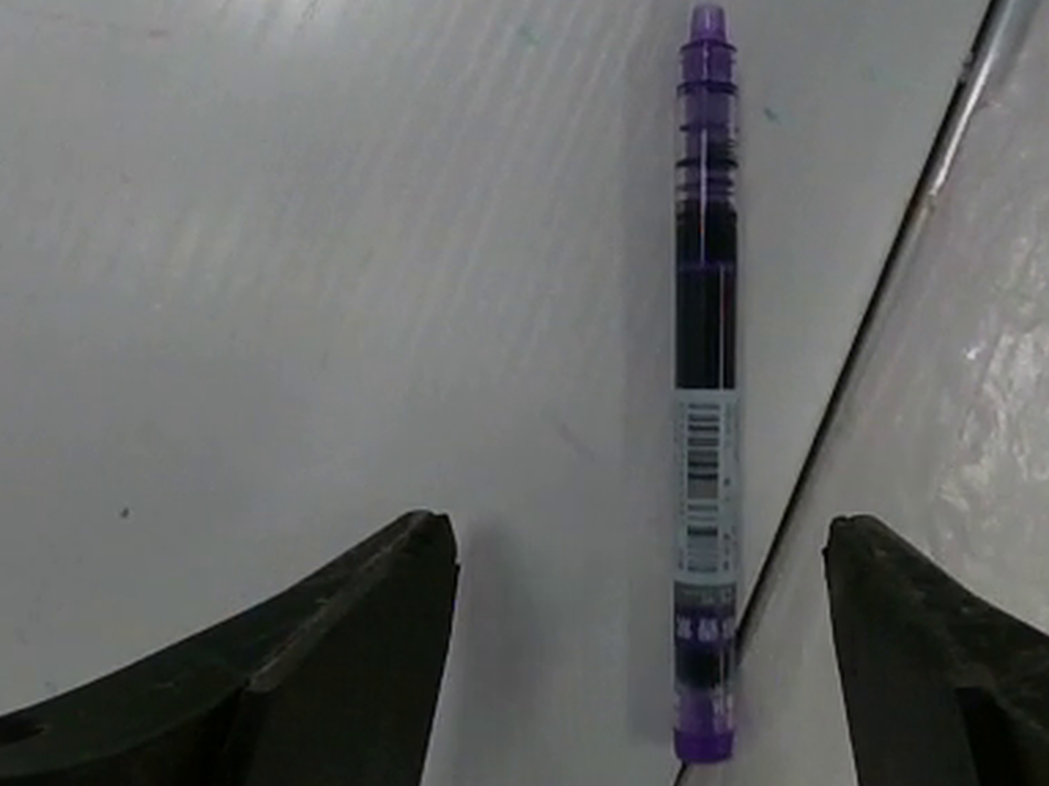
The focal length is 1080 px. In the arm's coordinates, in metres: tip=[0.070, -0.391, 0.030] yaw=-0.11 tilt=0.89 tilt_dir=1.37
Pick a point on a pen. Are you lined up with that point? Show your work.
Pen: pixel (705, 587)
Going straight down, the gripper lands at: (628, 520)
Error right in the image ≈ 0.012 m
Error up in the image ≈ -0.010 m
Image right, in the arm's axes = (cos(yaw), sin(yaw)) = (cos(-0.11), sin(-0.11)) = (0.994, -0.110)
Image up, in the arm's axes = (-sin(yaw), cos(yaw)) = (0.110, 0.994)
Move = error right · image right + error up · image up = 0.012 · (0.994, -0.110) + (-0.010) · (0.110, 0.994) = (0.011, -0.011) m
New position = tip + move = (0.070, -0.391) + (0.011, -0.011) = (0.081, -0.402) m
Distance to move = √(0.011² + (-0.011)²) = 0.016 m
Lined up (within 0.02 m)? 0.016 < 0.02, so yes
